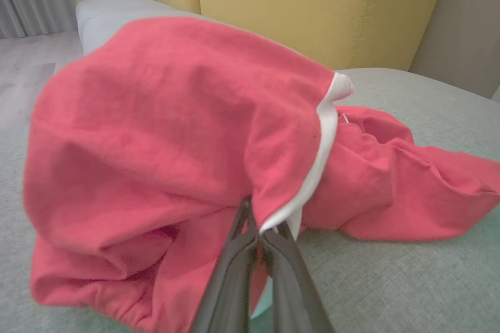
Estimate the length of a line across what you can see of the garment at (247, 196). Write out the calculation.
Real size ≈ 19.6 cm
Edge pixels: (30, 135), (407, 241)
Size in the image = sqrt((407 - 30)^2 + (241 - 135)^2) = 392 px
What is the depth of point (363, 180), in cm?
12.2
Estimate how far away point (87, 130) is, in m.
0.084
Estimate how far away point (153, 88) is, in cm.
8.3
